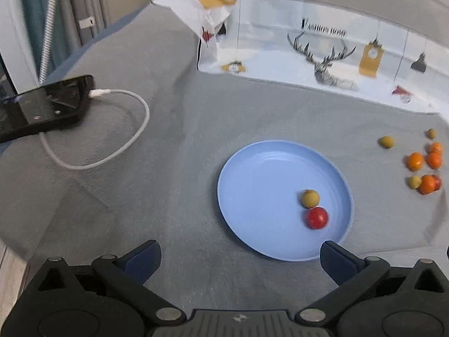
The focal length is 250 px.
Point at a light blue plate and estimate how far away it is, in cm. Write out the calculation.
Location: (249, 174)
Opposite edges: (226, 161), (342, 240)
Size in the image = √((342 − 226)² + (240 − 161)²) = 140 px
Physical size ≈ 19.6 cm
Distance = focal length × physical size ÷ size in the image = 250 × 19.6 ÷ 140 = 35.0 cm
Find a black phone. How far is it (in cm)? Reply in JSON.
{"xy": [38, 108], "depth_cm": 18.6}
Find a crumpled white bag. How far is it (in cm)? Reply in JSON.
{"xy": [213, 9], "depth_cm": 47.4}
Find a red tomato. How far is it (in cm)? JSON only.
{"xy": [317, 218], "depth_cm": 31.7}
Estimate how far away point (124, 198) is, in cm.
24.9
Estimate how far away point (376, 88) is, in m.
0.568
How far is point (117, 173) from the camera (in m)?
0.240
